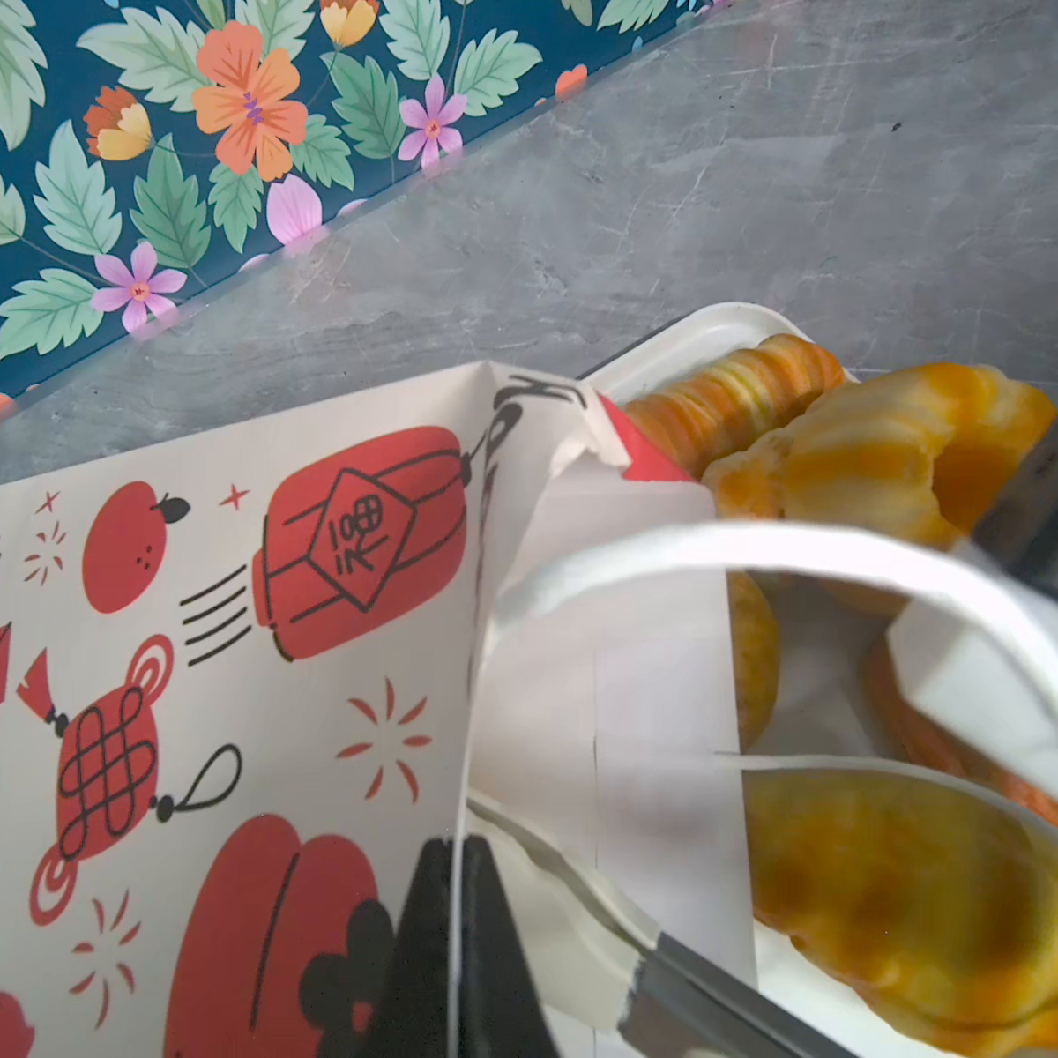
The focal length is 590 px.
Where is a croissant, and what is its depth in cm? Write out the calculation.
Location: (927, 901)
Opposite edges: (855, 991), (1000, 811)
Span in the image = √((1000 − 855)² + (991 − 811)²) = 231 px
Actual span ≈ 7.0 cm
Distance = focal length × actual span / span in the image = 590 × 7.0 / 231 = 17.9 cm
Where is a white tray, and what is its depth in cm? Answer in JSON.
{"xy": [715, 328], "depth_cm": 33.3}
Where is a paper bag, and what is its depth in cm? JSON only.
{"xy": [138, 795], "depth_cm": 14.4}
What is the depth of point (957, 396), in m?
0.20
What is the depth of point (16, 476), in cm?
37.0
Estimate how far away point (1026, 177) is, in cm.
36.3
